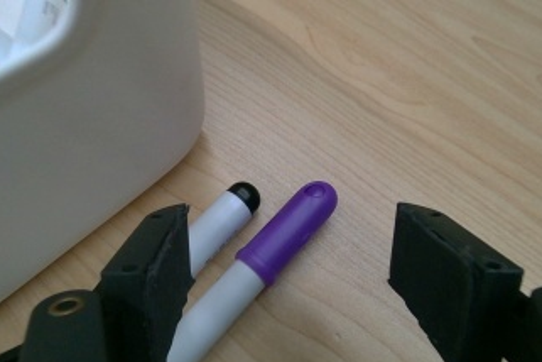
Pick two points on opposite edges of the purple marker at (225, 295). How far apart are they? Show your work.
Actual size: about 1.4 cm
Endpoints: (214, 284), (242, 311)
Size in pixels = sqrt((242 - 214)^2 + (311 - 284)^2) = 39 px
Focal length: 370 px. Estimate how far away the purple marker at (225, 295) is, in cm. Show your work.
Depth = focal length * actual size / size in pixels = 370 * 1.4 / 39 = 13.3 cm
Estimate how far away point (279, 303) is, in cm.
14.0
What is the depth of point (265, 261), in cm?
13.3
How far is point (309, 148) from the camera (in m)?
0.170
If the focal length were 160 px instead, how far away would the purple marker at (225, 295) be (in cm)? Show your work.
Depth = focal length * actual size / size in pixels = 160 * 1.4 / 39 = 5.7 cm
